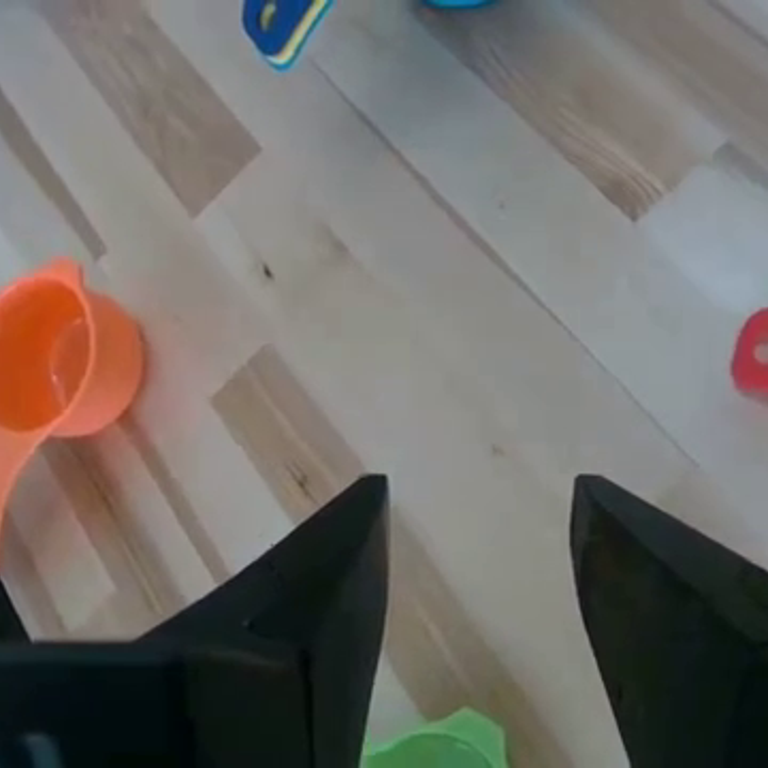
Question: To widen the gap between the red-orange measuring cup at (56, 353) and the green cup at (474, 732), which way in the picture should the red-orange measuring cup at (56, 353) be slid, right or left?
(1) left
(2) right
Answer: (1) left

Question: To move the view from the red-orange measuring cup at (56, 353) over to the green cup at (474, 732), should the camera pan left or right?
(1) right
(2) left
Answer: (1) right

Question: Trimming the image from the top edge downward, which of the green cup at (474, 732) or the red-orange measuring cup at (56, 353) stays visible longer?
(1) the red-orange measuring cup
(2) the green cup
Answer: (2) the green cup

